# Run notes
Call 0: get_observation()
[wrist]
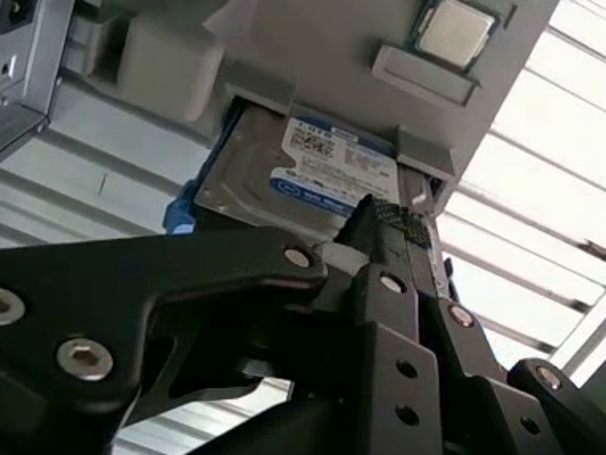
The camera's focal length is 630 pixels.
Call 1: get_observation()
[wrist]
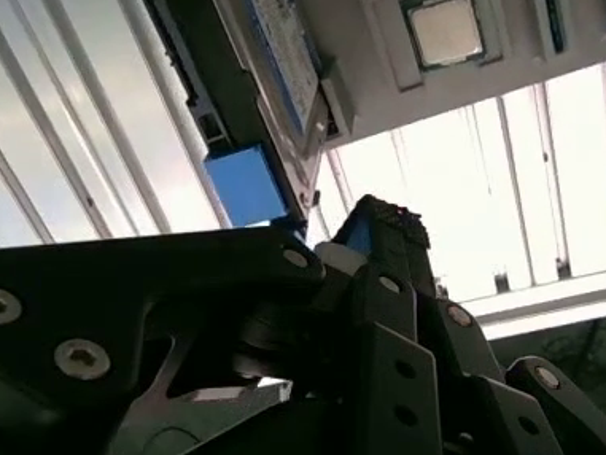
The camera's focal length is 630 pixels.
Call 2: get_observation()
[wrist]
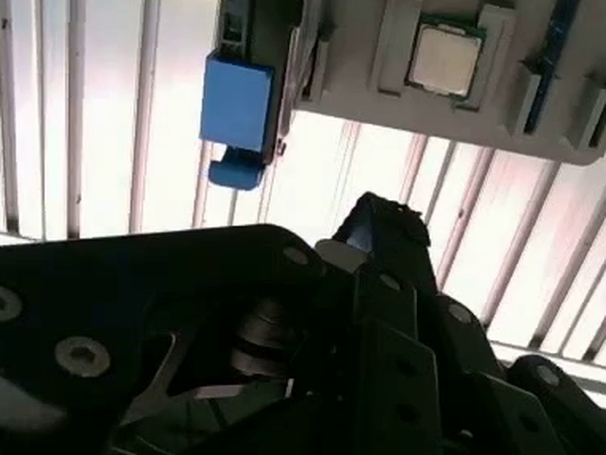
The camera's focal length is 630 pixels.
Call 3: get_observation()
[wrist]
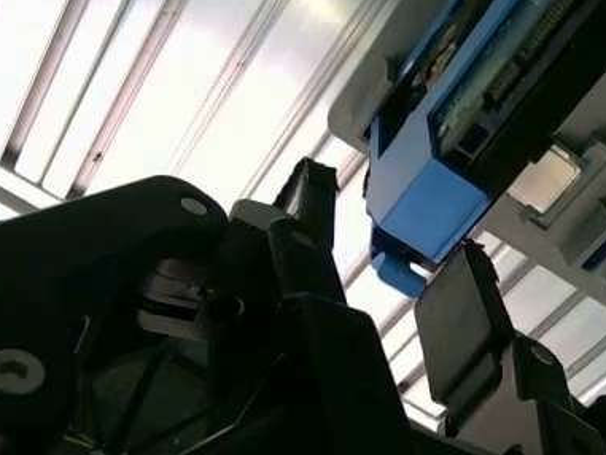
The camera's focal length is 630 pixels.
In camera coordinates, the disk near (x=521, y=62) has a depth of 16.6 centimetres.
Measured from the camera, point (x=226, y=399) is 9.7 centimetres away.
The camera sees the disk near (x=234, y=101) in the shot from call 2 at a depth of 20.2 centimetres.
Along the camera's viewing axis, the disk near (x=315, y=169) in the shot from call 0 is 28.5 centimetres out.
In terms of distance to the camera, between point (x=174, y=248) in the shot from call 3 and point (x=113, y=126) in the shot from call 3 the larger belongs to point (x=113, y=126) in the shot from call 3.
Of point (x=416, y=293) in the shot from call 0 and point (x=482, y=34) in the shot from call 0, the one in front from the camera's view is point (x=416, y=293) in the shot from call 0.
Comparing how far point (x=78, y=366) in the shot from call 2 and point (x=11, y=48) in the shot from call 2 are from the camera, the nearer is point (x=78, y=366) in the shot from call 2.
